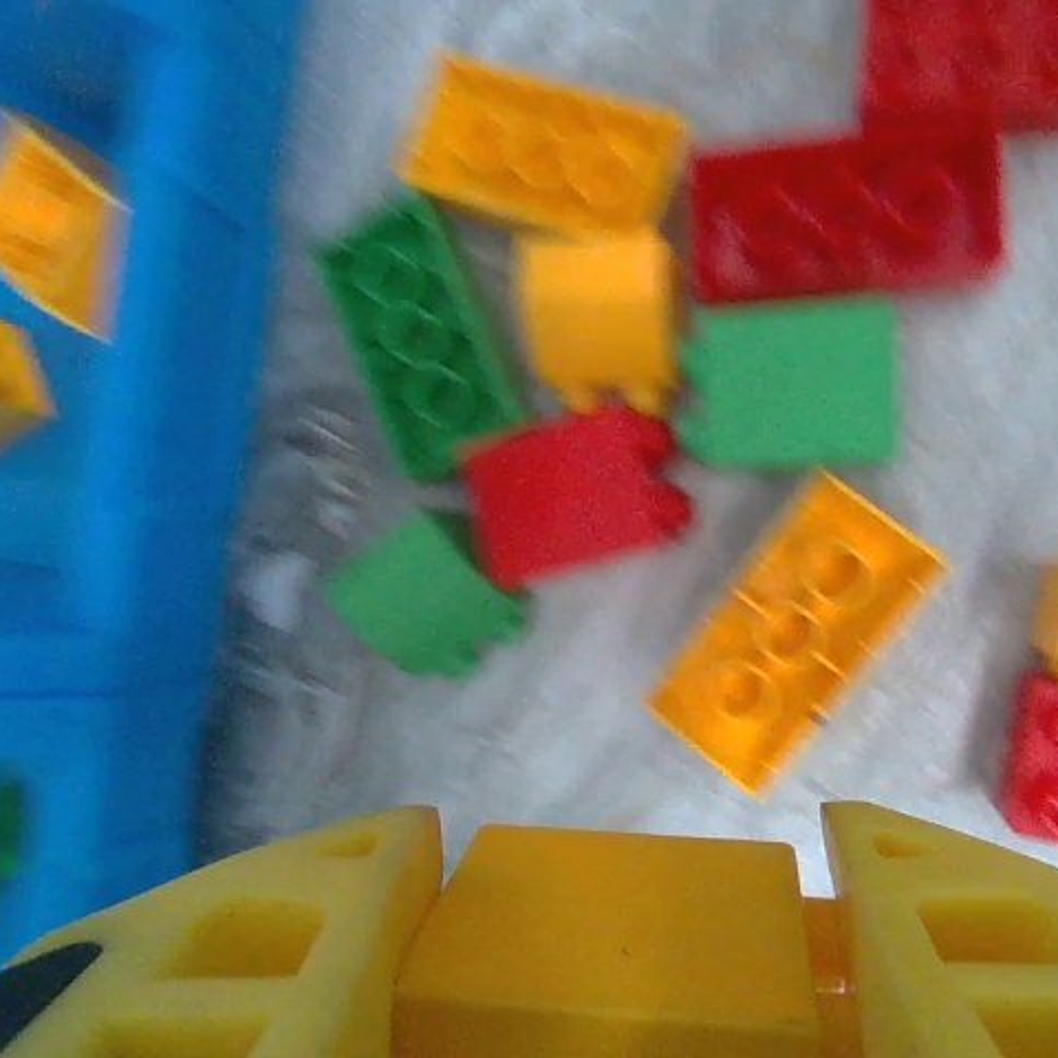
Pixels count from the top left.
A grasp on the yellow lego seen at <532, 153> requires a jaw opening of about 33 millimetres.
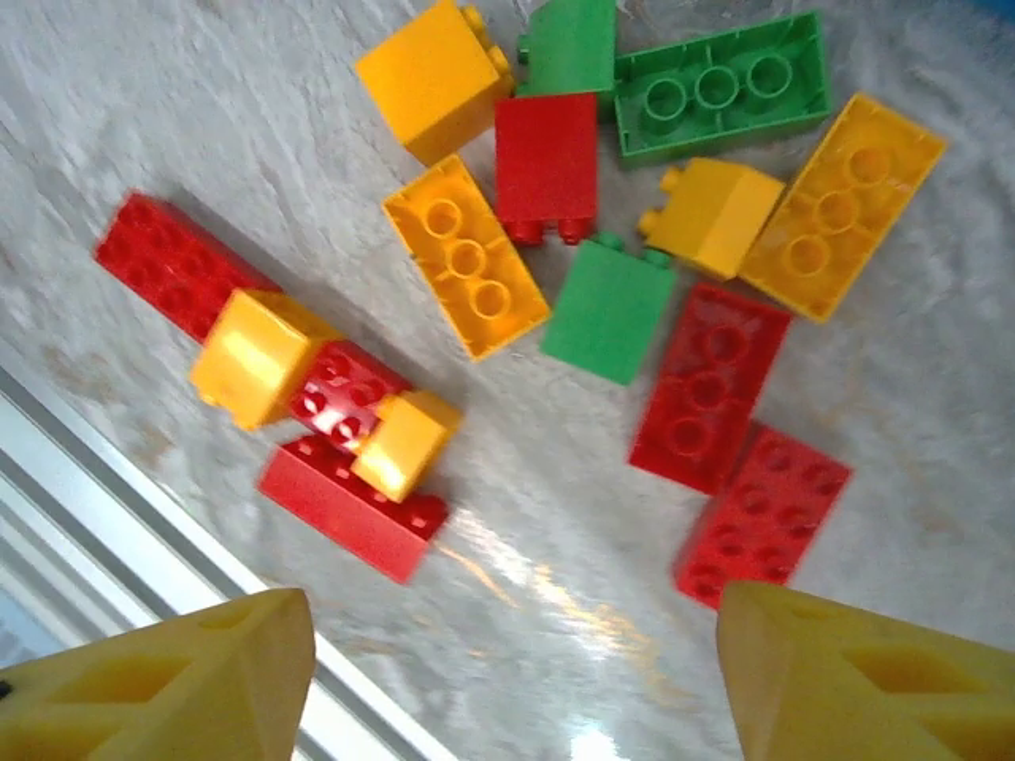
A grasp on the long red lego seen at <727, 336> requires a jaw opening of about 32 millimetres.
